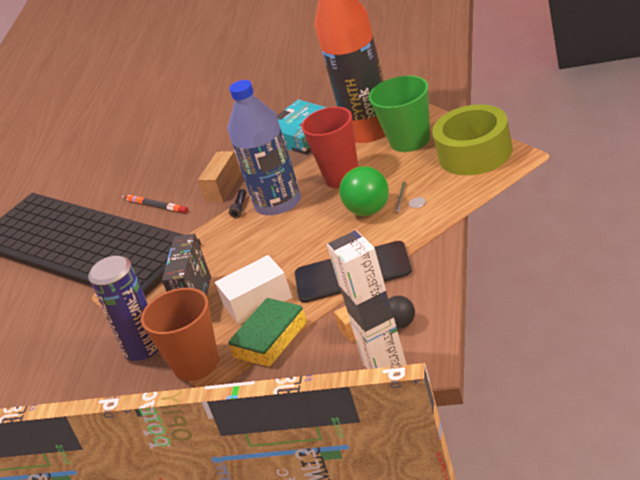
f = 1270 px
Estimate the distance from the camera to the ball near <364, 191>. Give it in feet.
I'd say 5.5 feet.

How far should the jaws open to grab the ball near <364, 191> in feet?
I'd put it at 0.2 feet.

How far from the camera would you say the box near <186, 265> is in feet?
Maybe 5.2 feet.

